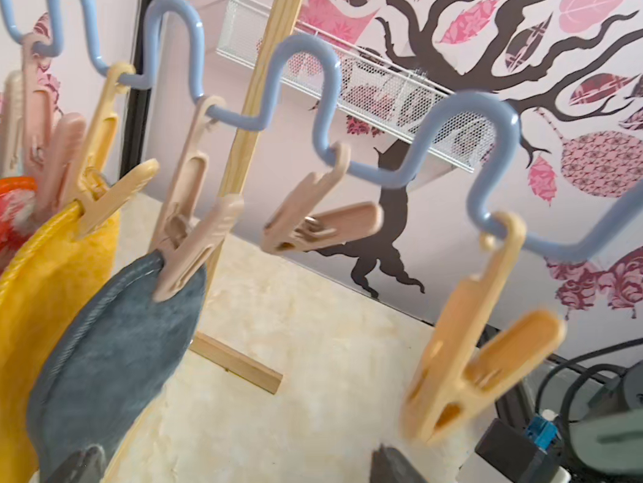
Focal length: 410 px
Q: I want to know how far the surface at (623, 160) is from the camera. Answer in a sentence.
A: In this image, the depth of the surface at (623, 160) is roughly 28.6 inches.
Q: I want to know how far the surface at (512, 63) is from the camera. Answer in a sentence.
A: In this image, the depth of the surface at (512, 63) is roughly 26.6 inches.
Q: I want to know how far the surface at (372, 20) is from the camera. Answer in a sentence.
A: In this image, the depth of the surface at (372, 20) is roughly 26.0 inches.
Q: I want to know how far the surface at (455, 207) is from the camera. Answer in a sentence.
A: In this image, the depth of the surface at (455, 207) is roughly 31.0 inches.
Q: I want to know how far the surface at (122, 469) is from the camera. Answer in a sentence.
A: In this image, the depth of the surface at (122, 469) is roughly 14.8 inches.
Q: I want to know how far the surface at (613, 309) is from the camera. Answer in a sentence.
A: In this image, the depth of the surface at (613, 309) is roughly 33.2 inches.
